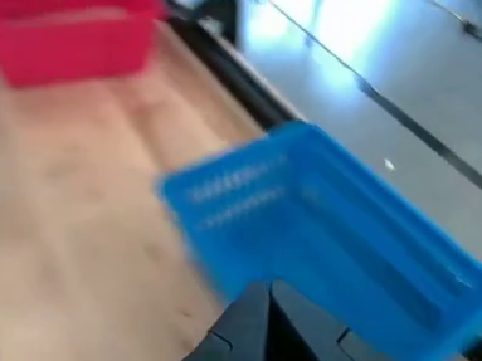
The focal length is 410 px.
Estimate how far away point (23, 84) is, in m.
0.349
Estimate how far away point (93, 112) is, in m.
0.339
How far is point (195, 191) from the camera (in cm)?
23.2
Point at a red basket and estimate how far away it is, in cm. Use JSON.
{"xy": [54, 39], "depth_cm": 32.7}
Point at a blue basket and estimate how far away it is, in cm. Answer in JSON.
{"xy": [290, 214], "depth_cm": 28.4}
